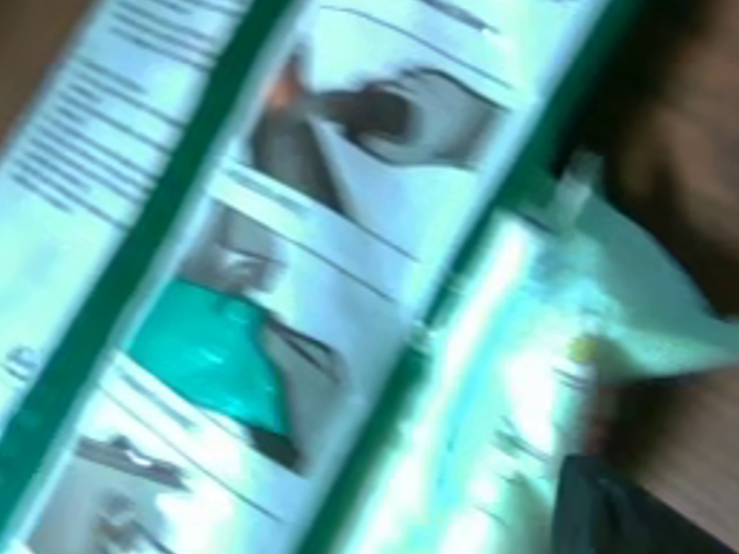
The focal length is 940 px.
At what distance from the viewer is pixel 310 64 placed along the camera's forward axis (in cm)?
19.3

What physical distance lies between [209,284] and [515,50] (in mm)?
76

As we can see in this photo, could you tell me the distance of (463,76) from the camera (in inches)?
7.16

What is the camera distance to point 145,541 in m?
0.18

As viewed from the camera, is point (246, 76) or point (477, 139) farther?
point (246, 76)

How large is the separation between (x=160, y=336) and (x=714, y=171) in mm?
115

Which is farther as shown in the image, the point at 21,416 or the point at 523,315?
the point at 21,416

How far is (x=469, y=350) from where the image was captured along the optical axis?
17.6cm

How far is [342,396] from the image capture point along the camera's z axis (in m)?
0.18

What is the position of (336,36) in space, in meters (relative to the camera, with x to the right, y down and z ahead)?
(-0.007, -0.050, 0.191)

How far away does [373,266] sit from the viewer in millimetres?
182

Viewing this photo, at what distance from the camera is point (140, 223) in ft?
0.69

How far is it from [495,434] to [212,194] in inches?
3.02

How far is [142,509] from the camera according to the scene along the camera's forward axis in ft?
0.61

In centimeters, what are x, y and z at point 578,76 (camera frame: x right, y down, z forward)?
(3.8, -3.7, 17.9)

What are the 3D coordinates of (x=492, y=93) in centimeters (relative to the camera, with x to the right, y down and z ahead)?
(2.2, -3.5, 18.0)

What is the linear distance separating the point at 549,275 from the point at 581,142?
48 millimetres

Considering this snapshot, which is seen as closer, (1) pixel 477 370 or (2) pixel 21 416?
(1) pixel 477 370

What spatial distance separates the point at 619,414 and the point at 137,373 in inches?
3.79

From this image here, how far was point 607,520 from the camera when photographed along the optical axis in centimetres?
9.1
